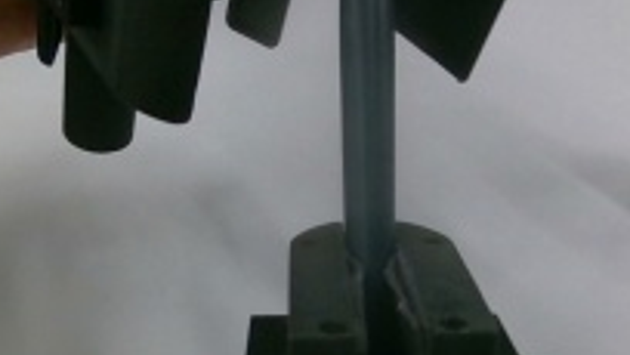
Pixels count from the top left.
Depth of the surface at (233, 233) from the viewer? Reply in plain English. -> It's 0.275 meters away.
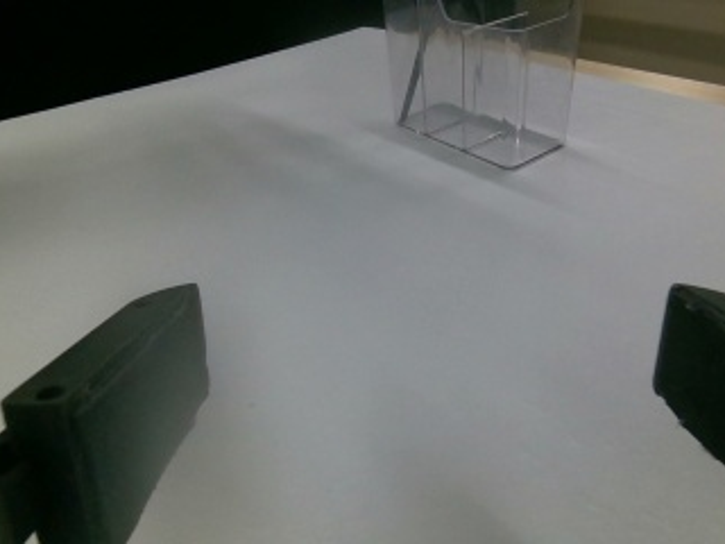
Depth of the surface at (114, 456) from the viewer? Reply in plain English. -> It's 0.068 meters away.
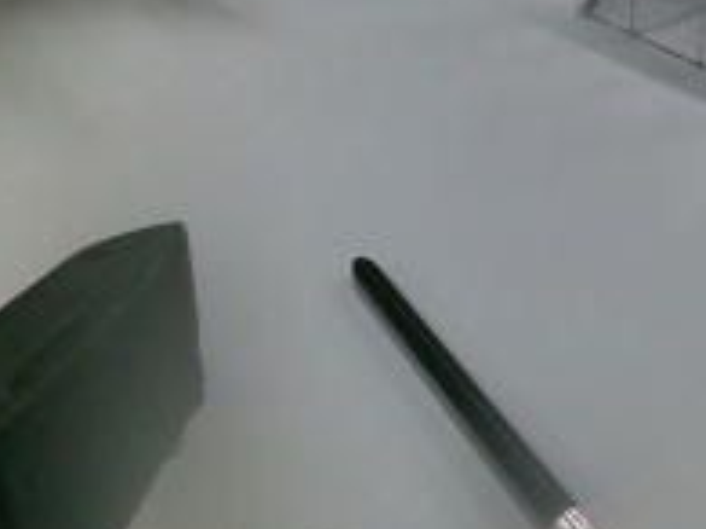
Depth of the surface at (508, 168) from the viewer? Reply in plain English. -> It's 0.266 meters away.
